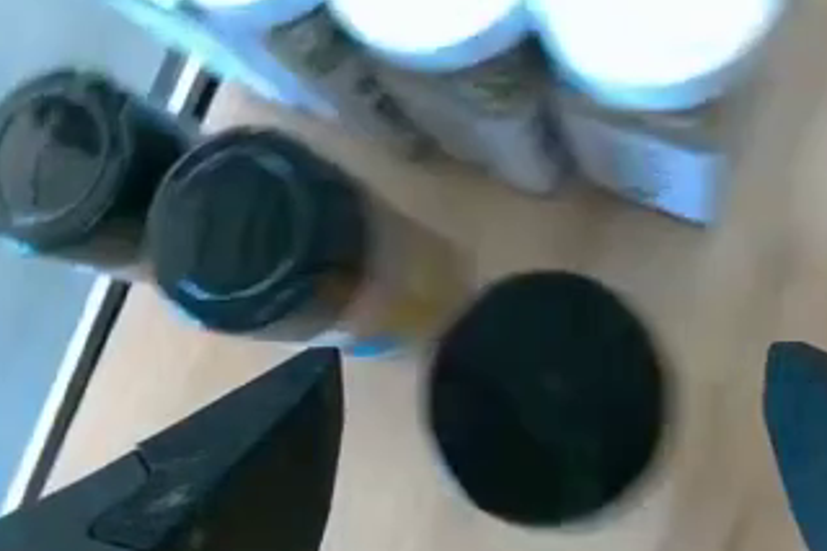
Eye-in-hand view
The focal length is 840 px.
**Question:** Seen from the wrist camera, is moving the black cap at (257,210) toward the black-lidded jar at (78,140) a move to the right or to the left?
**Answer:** left

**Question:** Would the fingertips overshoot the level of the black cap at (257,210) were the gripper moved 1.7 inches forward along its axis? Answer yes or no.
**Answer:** no

